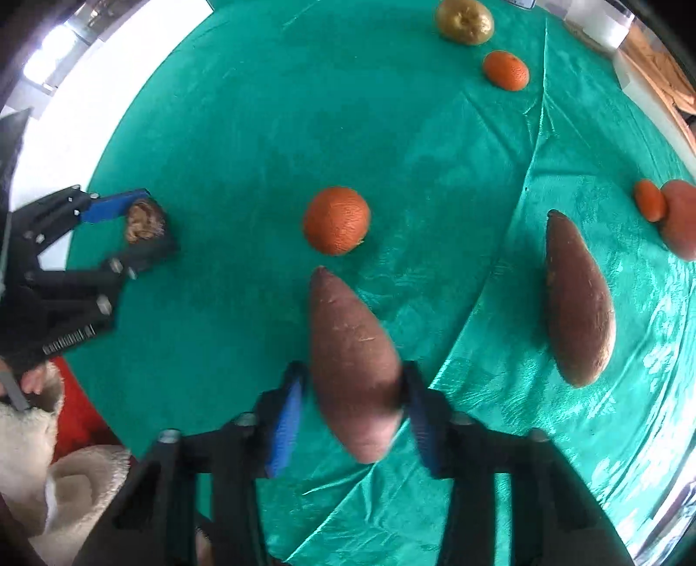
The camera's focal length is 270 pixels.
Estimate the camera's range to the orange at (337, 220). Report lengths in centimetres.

About 10.3 centimetres.

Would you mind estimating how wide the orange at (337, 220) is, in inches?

About 1.1 inches.

